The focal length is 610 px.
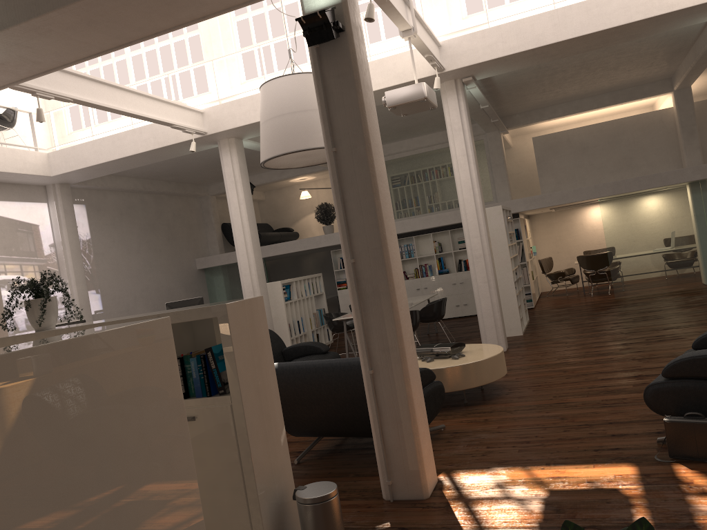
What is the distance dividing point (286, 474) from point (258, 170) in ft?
49.6

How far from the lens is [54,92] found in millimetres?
8460

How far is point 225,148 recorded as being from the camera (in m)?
12.7

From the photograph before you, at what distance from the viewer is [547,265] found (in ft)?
63.3

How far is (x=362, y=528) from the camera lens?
4.74 metres

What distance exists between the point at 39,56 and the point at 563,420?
23.6 ft

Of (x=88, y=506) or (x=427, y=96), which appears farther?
(x=427, y=96)

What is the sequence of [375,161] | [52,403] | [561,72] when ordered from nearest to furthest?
[52,403]
[375,161]
[561,72]

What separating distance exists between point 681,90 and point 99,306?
1565 centimetres

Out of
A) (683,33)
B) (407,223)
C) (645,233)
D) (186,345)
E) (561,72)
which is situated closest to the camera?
(186,345)

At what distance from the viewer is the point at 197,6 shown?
6491 mm

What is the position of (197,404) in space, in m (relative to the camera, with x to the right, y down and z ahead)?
(-1.11, 1.00, 4.37)

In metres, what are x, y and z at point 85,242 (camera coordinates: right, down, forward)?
(-6.69, -0.56, 15.28)

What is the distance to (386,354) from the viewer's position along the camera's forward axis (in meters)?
5.13

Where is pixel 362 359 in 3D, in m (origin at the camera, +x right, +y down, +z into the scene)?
(0.07, 0.81, 5.21)

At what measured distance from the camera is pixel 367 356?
516 centimetres

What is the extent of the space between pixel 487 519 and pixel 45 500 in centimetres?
312

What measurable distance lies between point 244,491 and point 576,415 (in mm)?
3987

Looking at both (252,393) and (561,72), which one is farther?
(561,72)

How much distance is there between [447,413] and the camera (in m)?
7.64

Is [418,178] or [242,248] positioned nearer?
[242,248]

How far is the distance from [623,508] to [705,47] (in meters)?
10.7

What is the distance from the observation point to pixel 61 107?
1326 centimetres
